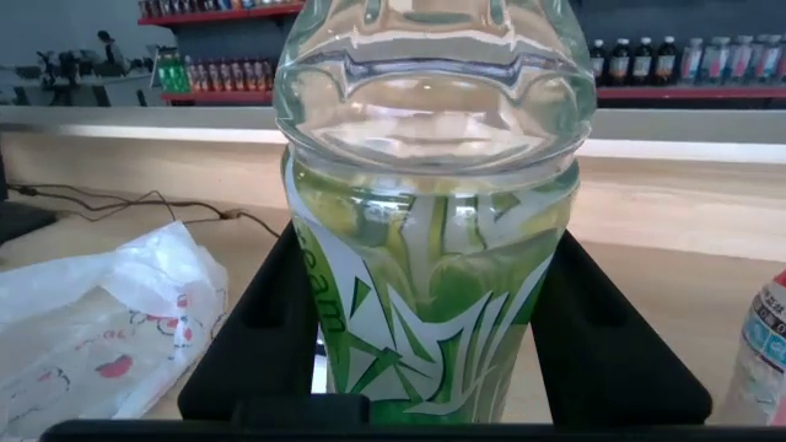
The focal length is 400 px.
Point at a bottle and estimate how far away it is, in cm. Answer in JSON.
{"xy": [620, 54], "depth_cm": 165.2}
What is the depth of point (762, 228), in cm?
46.4
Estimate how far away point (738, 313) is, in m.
0.394
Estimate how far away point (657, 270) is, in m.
0.460
